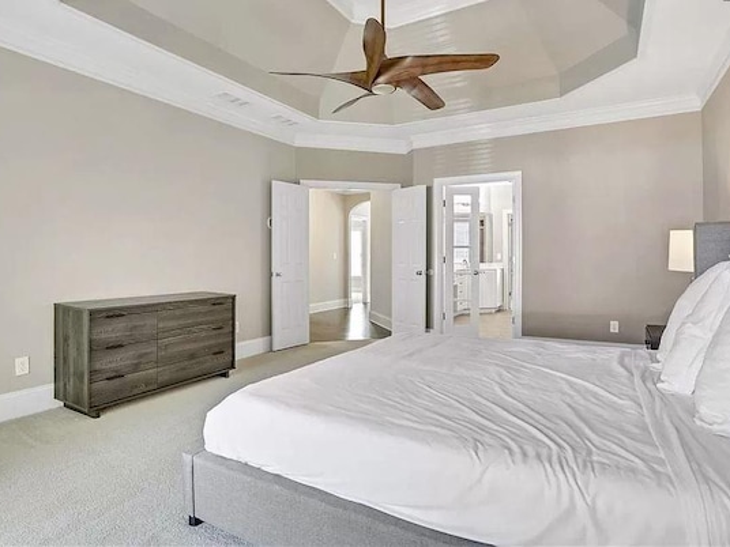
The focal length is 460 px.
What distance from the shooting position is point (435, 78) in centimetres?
473

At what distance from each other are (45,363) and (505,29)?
15.1 ft

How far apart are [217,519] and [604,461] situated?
135cm

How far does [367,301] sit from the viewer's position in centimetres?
1085

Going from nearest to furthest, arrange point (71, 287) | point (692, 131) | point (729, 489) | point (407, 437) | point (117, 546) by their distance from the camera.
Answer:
point (729, 489)
point (407, 437)
point (117, 546)
point (71, 287)
point (692, 131)

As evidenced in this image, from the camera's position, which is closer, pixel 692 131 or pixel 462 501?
pixel 462 501

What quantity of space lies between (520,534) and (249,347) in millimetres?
4247

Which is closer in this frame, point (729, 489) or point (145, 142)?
point (729, 489)

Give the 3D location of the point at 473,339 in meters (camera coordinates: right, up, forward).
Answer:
(0.70, -0.43, 3.03)

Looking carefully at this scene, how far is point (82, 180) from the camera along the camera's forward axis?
3508 millimetres

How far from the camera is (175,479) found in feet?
7.39

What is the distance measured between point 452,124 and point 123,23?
3.39m

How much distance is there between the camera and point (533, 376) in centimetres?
212

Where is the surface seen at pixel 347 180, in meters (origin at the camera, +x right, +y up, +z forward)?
(-0.22, 1.17, 5.81)

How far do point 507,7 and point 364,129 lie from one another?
2071 mm

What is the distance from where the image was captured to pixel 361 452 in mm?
1428

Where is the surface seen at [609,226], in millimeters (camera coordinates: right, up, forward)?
(2459, 473, 4695)

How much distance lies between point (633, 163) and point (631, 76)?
1.02 m

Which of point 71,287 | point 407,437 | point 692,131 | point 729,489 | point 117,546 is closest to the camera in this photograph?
point 729,489

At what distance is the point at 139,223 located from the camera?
12.9 feet

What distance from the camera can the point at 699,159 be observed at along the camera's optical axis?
14.0ft

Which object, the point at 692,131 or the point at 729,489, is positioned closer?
the point at 729,489

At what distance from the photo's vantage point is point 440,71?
2.71m
